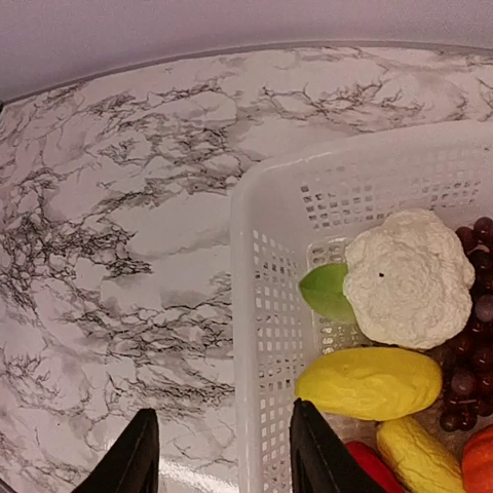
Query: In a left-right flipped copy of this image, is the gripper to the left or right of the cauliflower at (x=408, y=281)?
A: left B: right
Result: B
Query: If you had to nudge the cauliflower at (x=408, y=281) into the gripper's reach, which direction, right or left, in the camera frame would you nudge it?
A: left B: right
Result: A
